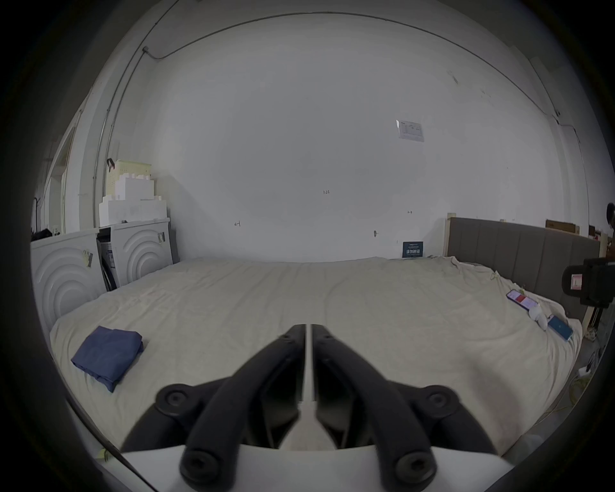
[INFO] wall (x, y): <299, 151>
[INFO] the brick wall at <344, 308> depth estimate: Not in the image
[INFO] straight-line distance the spot at pixel <367, 237> to the spot at pixel <208, 179>: 49.8 inches
